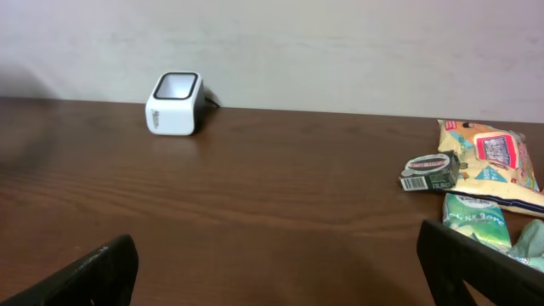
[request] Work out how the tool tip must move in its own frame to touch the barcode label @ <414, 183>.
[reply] Right by 0.189 metres, down by 0.116 metres, forward by 0.241 metres
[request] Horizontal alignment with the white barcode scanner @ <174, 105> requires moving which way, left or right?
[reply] Left
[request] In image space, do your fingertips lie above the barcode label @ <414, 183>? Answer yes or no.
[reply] No
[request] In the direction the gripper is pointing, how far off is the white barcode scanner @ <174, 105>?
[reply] Around 0.391 metres
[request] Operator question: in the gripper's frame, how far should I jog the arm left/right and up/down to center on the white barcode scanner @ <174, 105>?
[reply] Left by 0.166 metres, down by 0.054 metres
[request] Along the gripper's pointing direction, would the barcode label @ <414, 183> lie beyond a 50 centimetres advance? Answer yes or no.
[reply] No
